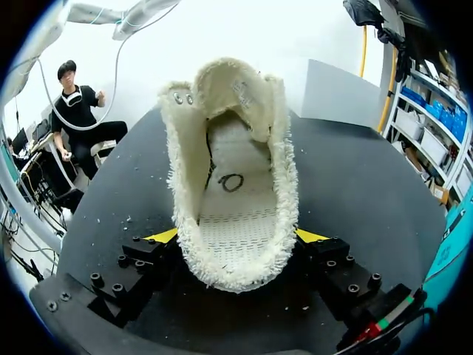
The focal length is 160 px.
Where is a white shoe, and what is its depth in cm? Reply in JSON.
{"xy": [235, 194], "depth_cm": 13.3}
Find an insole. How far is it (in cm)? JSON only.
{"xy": [237, 218], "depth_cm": 11.5}
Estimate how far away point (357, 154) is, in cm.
21.3
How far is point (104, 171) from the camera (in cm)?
17.2
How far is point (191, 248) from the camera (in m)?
0.071
